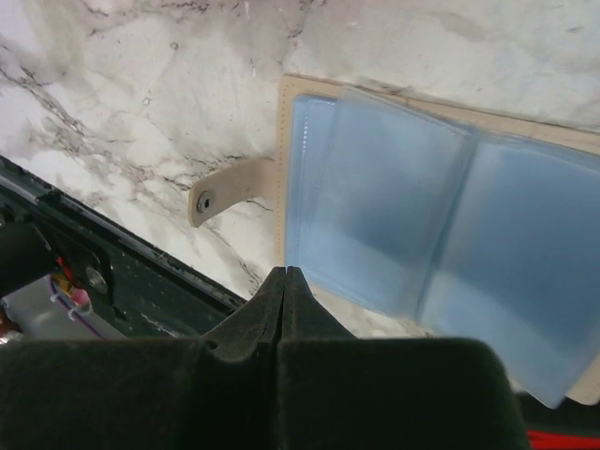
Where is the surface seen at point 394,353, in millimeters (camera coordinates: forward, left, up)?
(33, -8, -11)

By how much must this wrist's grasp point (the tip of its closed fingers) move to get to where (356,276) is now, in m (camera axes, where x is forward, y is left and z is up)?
(0.032, -0.033, -0.004)

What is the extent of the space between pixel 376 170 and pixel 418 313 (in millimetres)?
74

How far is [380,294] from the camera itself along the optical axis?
0.179m

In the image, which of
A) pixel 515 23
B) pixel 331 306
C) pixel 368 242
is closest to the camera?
pixel 515 23

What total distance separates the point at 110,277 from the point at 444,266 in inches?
12.39

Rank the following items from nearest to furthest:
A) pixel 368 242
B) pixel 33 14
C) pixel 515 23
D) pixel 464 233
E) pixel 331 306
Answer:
pixel 515 23
pixel 464 233
pixel 368 242
pixel 331 306
pixel 33 14

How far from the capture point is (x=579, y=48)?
10.8 centimetres

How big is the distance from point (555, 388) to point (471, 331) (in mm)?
36

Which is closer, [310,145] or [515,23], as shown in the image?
[515,23]

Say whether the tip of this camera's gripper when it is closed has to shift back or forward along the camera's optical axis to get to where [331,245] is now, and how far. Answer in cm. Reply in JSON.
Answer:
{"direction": "forward", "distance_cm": 3.1}

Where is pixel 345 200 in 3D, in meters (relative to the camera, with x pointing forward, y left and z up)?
(0.167, -0.019, 0.012)

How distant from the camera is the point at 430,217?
152mm

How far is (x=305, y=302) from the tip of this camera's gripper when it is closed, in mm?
46

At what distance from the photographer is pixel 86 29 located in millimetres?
216

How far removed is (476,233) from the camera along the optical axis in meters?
0.145

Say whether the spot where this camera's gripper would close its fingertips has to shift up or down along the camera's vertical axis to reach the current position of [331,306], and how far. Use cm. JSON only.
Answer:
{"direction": "down", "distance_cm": 2.6}

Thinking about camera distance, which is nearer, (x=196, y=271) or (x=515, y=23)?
(x=515, y=23)

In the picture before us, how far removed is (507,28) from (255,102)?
0.351 feet

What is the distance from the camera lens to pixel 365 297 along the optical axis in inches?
7.26

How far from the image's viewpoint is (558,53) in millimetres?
111

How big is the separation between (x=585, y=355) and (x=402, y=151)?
4.02 inches

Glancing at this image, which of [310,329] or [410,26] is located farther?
[410,26]

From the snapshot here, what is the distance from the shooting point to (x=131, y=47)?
8.00 inches

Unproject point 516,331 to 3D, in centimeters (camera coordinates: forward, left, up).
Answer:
(14.7, -8.6, -4.2)

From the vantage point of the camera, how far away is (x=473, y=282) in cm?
15.1

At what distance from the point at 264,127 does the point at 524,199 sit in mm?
117
